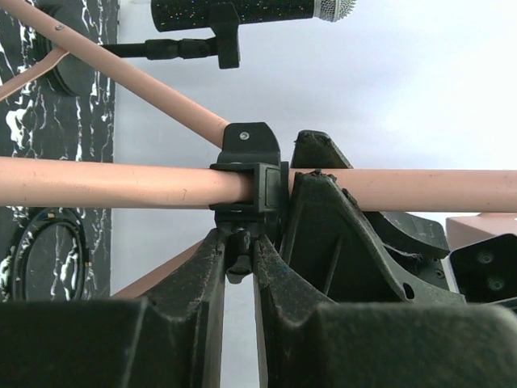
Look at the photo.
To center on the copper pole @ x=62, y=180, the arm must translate left.
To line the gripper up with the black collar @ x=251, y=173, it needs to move 0.5cm right.
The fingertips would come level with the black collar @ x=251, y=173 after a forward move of 1.0cm.
